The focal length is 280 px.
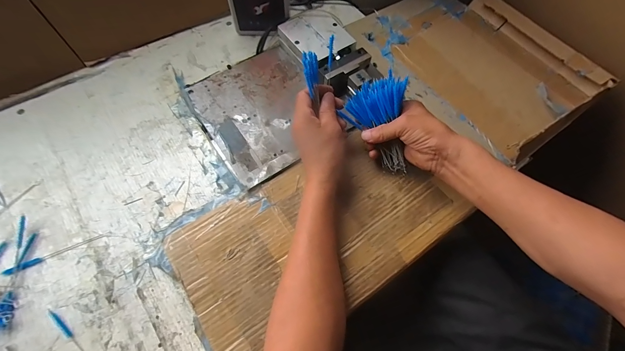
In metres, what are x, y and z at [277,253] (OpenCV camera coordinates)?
(-0.048, 0.107, 0.383)

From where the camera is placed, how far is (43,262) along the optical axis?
0.37 m

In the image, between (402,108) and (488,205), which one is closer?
(488,205)

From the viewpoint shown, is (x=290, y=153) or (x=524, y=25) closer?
(x=290, y=153)

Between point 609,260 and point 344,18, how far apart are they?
588 millimetres

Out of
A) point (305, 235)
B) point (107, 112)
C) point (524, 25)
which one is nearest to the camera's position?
point (305, 235)

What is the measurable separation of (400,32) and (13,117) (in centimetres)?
71.1

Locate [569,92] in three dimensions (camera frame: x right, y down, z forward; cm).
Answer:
(49.0, -15.9, 53.6)

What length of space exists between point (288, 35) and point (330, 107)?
196 mm

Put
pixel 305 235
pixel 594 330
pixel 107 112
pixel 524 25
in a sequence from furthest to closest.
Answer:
1. pixel 524 25
2. pixel 107 112
3. pixel 594 330
4. pixel 305 235

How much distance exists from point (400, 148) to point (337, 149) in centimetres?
10.7

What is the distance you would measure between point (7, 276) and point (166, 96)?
13.00 inches

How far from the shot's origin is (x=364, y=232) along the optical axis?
15.65 inches

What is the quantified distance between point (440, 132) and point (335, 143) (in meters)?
0.13

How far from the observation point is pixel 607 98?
0.61 meters

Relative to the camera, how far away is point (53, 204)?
0.41m

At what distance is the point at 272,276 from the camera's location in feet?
1.21

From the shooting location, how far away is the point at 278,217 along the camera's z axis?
0.40m

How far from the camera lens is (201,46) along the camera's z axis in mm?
552

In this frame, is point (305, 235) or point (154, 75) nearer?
point (305, 235)

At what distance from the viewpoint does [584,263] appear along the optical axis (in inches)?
11.41

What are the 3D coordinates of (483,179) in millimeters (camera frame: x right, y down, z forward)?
(206, 5, 338)

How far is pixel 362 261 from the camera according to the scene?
0.38 m
